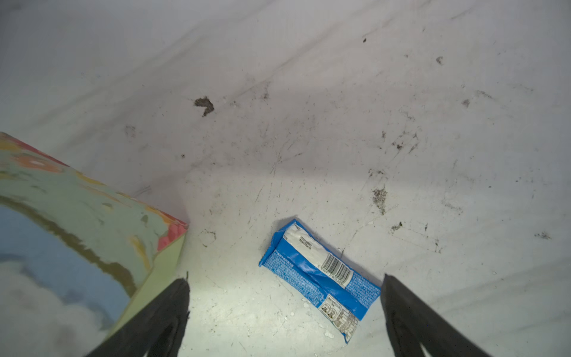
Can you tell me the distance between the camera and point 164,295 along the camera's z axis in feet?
0.262

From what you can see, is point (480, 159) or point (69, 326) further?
point (480, 159)

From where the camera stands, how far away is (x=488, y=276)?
8.01 inches

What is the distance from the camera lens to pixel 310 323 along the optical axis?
0.735ft

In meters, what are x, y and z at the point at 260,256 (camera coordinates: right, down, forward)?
(-0.026, 0.095, 0.242)

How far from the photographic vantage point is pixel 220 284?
0.245 m

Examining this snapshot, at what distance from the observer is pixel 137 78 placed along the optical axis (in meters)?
0.308

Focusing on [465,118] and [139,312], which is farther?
[465,118]

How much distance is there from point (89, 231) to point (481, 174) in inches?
14.17

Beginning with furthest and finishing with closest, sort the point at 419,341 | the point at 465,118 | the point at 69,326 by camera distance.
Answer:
the point at 465,118 > the point at 69,326 > the point at 419,341

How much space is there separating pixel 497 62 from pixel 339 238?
10.31 inches

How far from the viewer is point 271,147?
258 millimetres

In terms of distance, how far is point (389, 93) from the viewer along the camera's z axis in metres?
0.244

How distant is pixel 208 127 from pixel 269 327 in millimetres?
247

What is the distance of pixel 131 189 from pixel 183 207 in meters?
0.088

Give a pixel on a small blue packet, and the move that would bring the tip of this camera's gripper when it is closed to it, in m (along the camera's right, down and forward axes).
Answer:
(321,278), offset (0.043, 0.055, 0.119)

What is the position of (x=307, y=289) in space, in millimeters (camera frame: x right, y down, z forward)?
(27, 116, 214)

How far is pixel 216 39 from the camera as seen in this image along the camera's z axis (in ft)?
0.965
